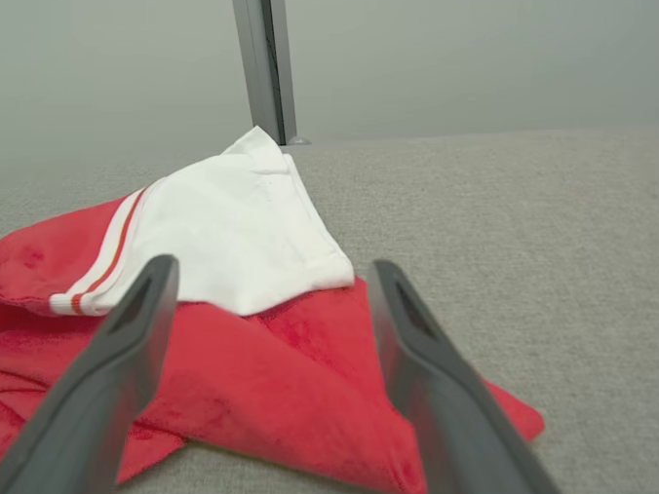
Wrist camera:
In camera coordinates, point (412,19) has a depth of 23.5 inches.
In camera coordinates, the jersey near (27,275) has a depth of 7.5 inches.
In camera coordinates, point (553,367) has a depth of 7.7 inches.
